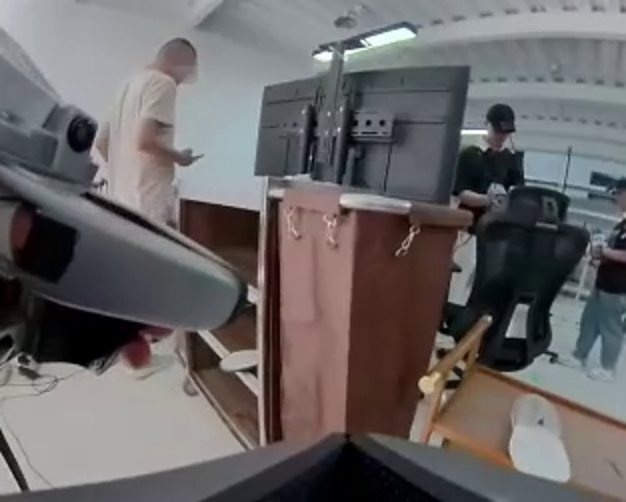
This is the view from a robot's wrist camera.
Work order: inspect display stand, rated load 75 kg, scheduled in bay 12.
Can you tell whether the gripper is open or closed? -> Can't tell from this view
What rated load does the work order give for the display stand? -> The work order gives a rated load of 75 kg.
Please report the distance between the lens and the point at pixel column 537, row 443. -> 0.40m
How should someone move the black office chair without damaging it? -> Hold it by the backrest and roll it slowly, keeping it clear of the furniture around it.
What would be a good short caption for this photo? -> People working in a bright workshop
